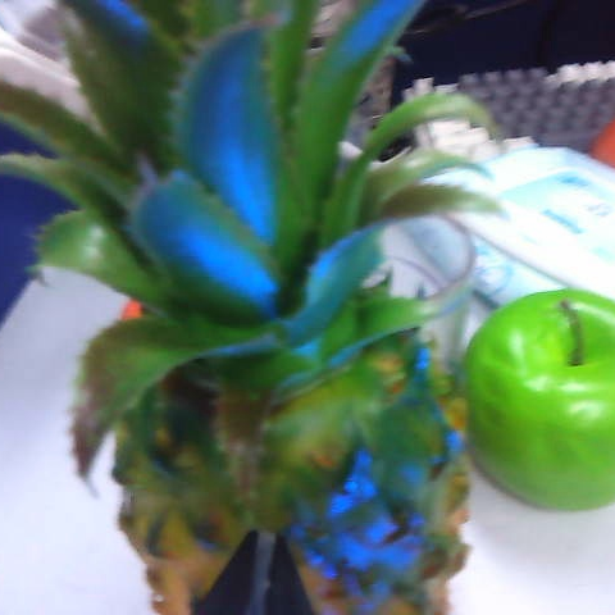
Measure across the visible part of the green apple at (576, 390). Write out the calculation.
Real size ≈ 8.2 cm
Endpoints: (572, 288), (581, 508)
Size in the image = √((581 - 572)² + (508 - 288)²) = 220 px
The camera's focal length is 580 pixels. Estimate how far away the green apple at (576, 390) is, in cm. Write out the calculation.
Depth = focal length · real size / size in the image = 580 · 8.2 / 220 = 21.6 cm
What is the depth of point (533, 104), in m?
0.463
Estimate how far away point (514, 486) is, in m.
0.219
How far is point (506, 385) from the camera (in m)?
0.207
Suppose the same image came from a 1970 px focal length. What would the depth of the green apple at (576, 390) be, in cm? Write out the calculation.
Depth = focal length · real size / size in the image = 1970 · 8.2 / 220 = 73.4 cm
